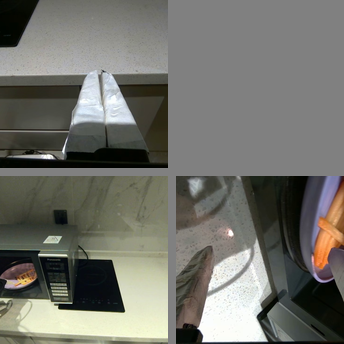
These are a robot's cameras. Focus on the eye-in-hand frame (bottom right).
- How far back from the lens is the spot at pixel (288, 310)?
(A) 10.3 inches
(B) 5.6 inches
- (A)
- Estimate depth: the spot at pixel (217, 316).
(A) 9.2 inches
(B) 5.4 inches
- (A)
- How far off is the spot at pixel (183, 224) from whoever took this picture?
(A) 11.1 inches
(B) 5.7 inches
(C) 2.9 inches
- (B)
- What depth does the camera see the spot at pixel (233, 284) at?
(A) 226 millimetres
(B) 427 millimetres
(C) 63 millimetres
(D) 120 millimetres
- (A)
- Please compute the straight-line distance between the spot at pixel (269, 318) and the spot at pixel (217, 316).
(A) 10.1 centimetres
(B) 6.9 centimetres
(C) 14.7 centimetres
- (A)
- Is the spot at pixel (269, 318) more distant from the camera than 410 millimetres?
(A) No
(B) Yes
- (A)
